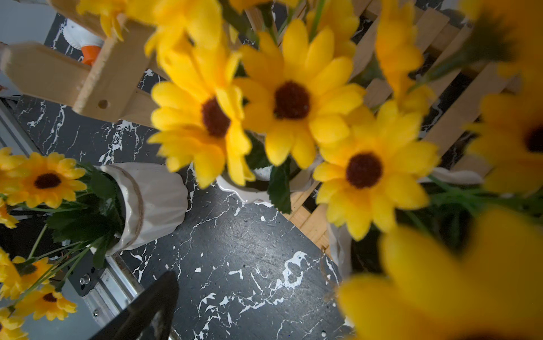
depth at the surface at (311, 65) (inches) = 2.2
depth of the surface at (195, 229) (inches) = 9.7
lens-to-surface at (243, 316) distance (inches) = 2.6
the surface at (243, 316) / the surface at (390, 211) distance (inches) = 2.3
camera-nearest of the surface at (390, 211) and the surface at (245, 209) = surface at (390, 211)
the surface at (308, 212) depth from viewpoint (inches) = 7.4
distance from camera to the surface at (128, 224) (inches) = 6.9
straight-line distance the surface at (245, 209) to the surface at (311, 65) (inches) = 7.4
